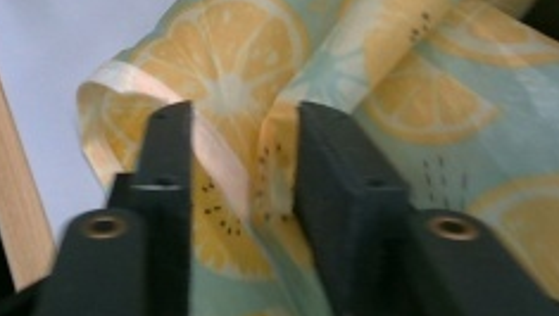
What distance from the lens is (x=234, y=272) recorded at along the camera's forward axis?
93mm

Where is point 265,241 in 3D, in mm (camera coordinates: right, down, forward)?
(-3, 15, 98)

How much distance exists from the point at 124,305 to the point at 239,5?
0.223ft

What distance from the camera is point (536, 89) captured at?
12.1cm

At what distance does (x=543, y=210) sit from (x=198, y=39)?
0.07 m

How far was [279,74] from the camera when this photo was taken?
0.336 feet

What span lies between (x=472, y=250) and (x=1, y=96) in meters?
0.14

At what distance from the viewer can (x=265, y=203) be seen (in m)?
0.10

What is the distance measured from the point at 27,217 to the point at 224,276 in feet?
0.26

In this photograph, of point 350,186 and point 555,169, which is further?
point 555,169

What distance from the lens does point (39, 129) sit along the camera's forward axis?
0.486 ft

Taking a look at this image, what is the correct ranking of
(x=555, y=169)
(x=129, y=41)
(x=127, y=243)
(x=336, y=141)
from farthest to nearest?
(x=129, y=41) > (x=555, y=169) > (x=336, y=141) > (x=127, y=243)

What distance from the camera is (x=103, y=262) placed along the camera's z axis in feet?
0.20

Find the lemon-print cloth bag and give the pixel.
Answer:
[436, 100]

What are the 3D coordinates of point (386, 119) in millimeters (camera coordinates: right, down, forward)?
(21, -8, 110)

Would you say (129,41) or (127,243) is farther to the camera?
(129,41)

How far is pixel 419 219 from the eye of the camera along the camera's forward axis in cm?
7.5

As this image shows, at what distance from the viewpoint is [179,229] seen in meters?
0.08
